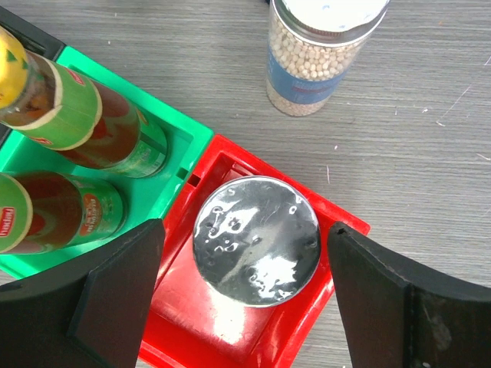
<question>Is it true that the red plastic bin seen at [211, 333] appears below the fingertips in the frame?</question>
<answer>yes</answer>
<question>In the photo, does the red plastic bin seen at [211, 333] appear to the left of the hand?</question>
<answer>yes</answer>
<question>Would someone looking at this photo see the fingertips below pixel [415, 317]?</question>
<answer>no</answer>
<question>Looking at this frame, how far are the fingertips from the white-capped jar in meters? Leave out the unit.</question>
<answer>0.098</answer>
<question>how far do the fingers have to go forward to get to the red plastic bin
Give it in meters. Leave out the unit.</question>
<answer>0.006</answer>
